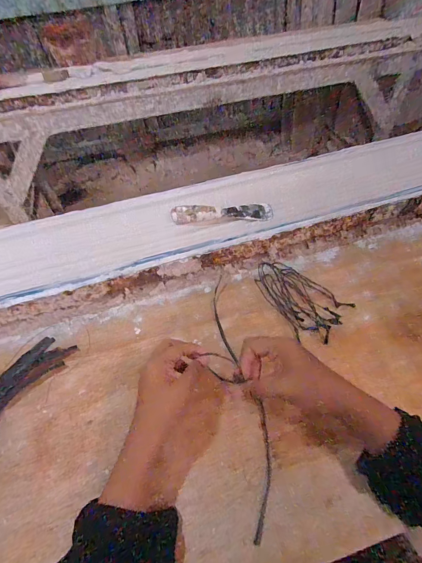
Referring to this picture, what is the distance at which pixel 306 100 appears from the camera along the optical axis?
80.97 inches

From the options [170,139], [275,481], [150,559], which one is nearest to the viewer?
[150,559]

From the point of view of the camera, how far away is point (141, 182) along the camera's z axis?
2285 millimetres

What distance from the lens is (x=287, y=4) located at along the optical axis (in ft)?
5.888

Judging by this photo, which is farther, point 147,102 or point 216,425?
point 147,102

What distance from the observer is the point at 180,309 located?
49.7 centimetres

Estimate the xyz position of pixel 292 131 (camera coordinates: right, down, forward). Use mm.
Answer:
(619, -1135, 2254)

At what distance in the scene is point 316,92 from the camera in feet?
6.440

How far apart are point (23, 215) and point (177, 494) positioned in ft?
4.576

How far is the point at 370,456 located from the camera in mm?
342

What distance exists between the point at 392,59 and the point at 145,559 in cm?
182.0

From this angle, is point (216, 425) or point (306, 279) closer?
point (216, 425)

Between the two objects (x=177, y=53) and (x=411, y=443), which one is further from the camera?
(x=177, y=53)

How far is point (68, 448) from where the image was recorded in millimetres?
376

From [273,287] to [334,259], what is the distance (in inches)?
5.27

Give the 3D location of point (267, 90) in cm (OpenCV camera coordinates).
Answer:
(24.3, -81.9, 127.3)

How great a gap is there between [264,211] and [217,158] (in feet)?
6.548

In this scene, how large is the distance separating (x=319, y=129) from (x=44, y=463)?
2.363m

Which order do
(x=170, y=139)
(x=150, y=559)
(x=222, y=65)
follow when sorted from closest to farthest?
1. (x=150, y=559)
2. (x=222, y=65)
3. (x=170, y=139)

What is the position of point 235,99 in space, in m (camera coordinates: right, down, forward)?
(0.105, -0.780, 1.272)

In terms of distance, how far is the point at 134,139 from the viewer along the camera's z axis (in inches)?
84.60

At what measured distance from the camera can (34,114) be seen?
108.3cm

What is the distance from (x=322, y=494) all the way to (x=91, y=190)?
2.396 metres
